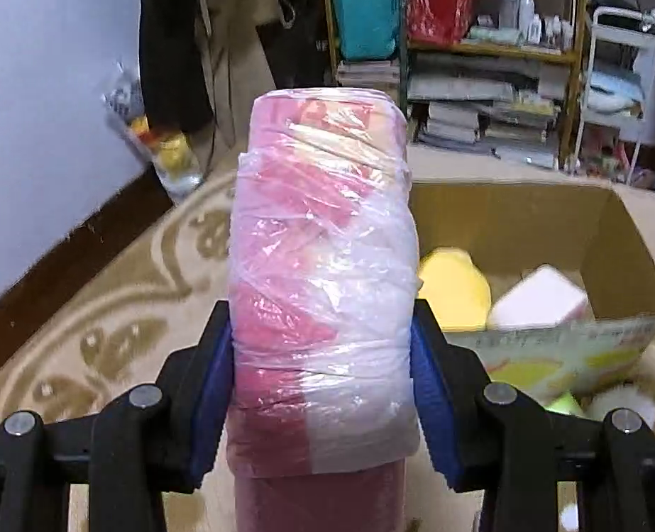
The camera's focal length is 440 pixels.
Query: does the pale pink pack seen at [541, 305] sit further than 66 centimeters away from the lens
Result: No.
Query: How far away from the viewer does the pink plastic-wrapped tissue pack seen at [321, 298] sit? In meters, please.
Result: Roughly 0.088 meters.
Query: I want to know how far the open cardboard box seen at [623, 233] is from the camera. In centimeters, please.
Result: Roughly 31.2 centimeters.
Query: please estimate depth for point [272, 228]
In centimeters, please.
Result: Roughly 9.2 centimeters.
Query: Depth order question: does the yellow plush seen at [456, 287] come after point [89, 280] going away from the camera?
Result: No.
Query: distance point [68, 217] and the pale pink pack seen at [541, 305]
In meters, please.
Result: Roughly 1.242 meters.
